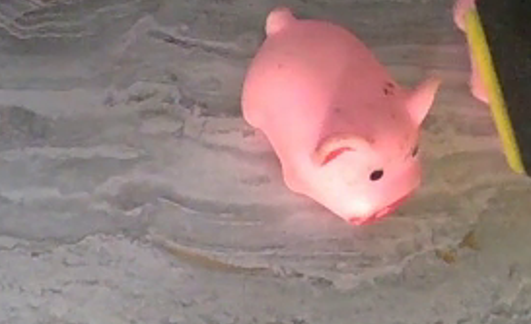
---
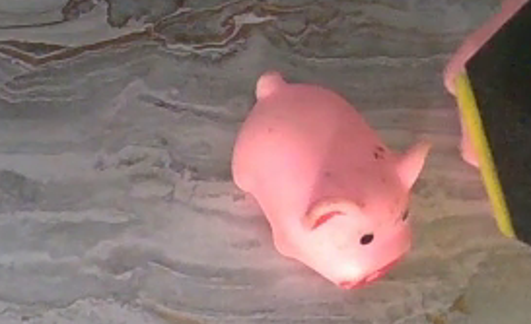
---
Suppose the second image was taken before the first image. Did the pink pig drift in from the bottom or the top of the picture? The bottom
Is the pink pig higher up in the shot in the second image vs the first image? No
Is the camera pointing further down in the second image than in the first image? No
